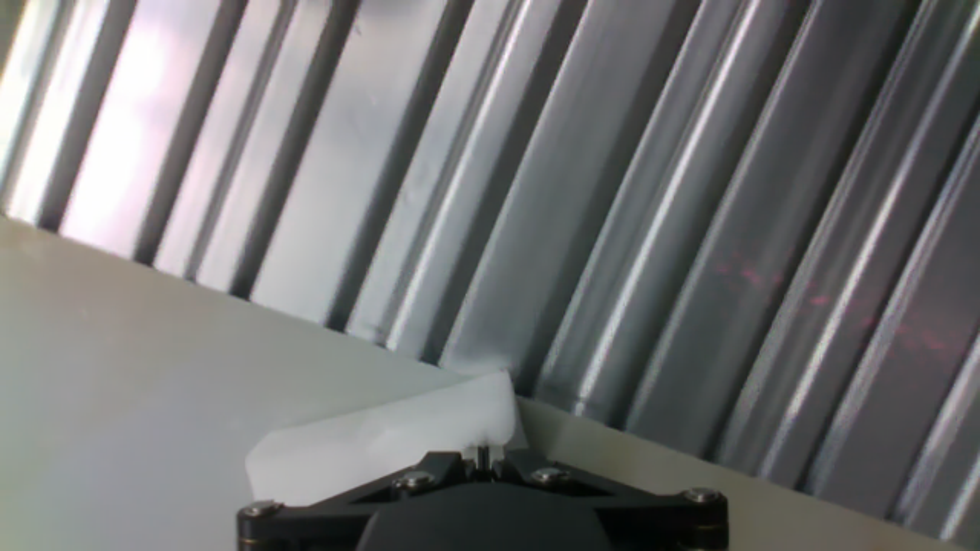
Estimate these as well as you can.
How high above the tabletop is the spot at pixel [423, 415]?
3.5 centimetres

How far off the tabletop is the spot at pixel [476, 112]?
0.0 centimetres

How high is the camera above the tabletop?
27.4 centimetres

